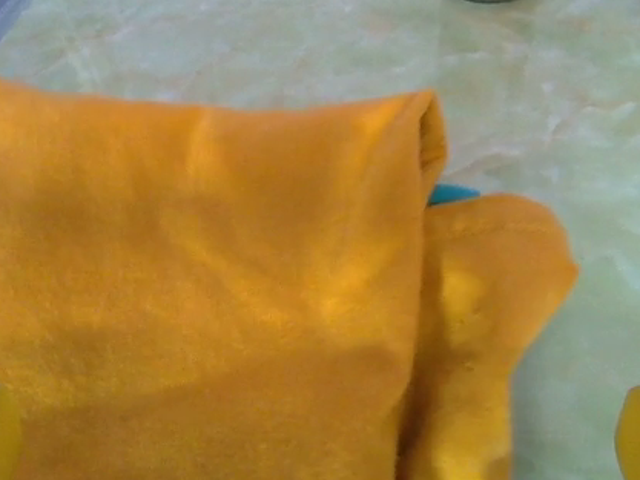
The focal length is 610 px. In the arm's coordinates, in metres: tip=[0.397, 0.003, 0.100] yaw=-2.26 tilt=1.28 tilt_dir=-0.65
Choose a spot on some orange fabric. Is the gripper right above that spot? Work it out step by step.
Orange fabric: pixel (214, 298)
Where the gripper would land: (326, 430)
Offset right in the image ≈ -0.027 m
Offset up in the image ≈ 0.034 m
Image right, in the arm's axes = (cos(yaw), sin(yaw)) = (cos(-2.26), sin(-2.26)) = (-0.636, -0.772)
Image up, in the arm's axes = (-sin(yaw), cos(yaw)) = (0.772, -0.636)
Move = offset right × image right + offset up × image up = -0.027 × (-0.636, -0.772) + 0.034 × (0.772, -0.636) = (0.043, -0.001) m
Target = tip + move = (0.397, 0.003) + (0.043, -0.001) = (0.440, 0.002) m
Length of the move = √(0.043² + (-0.001)²) = 0.043 m
Lined up (within 0.02 m)? 0.043 ≥ 0.02, so no
